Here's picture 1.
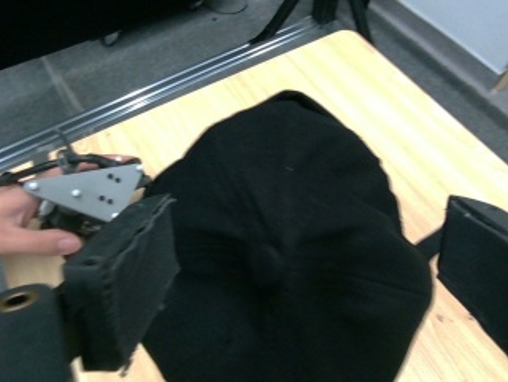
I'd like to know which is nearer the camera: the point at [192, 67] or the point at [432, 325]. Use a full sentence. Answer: In the comparison between the point at [192, 67] and the point at [432, 325], the closer to the camera is the point at [432, 325].
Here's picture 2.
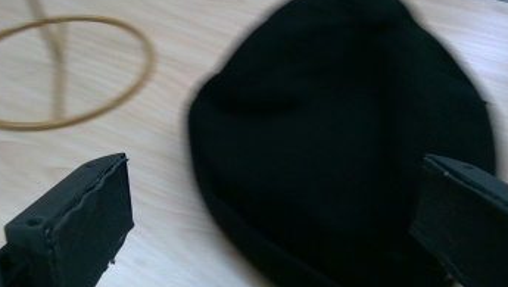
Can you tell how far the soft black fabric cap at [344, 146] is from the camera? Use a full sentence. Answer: The distance from the camera to the soft black fabric cap at [344, 146] is 15.7 cm.
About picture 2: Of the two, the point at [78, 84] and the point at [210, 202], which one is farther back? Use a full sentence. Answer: Comparing the point at [78, 84] with the point at [210, 202], the object at greater depth is the point at [78, 84].
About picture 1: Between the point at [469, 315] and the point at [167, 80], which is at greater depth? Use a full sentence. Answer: Depth comparison of the point at [469, 315] and the point at [167, 80]: the farther is the point at [167, 80].
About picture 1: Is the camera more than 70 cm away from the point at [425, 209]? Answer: No.
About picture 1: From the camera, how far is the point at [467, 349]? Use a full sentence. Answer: As far as I can tell, the point at [467, 349] is 33.7 cm from the camera.
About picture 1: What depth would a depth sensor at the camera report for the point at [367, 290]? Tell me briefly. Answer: The point at [367, 290] sits 14.4 cm from the camera.
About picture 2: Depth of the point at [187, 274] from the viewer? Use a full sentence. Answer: The point at [187, 274] lies at roughly 16.7 cm from the camera.
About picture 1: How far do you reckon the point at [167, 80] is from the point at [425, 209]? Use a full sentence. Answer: The direct distance between the point at [167, 80] and the point at [425, 209] works out to 119.7 cm.
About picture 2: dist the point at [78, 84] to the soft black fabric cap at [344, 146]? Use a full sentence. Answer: As the crow flies, the point at [78, 84] to the soft black fabric cap at [344, 146] is 21.8 cm.
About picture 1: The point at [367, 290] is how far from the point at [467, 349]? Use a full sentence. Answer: The point at [467, 349] and the point at [367, 290] are 28.4 cm apart.
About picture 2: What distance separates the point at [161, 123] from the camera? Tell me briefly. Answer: The scene depth at the point at [161, 123] is 23.6 cm.
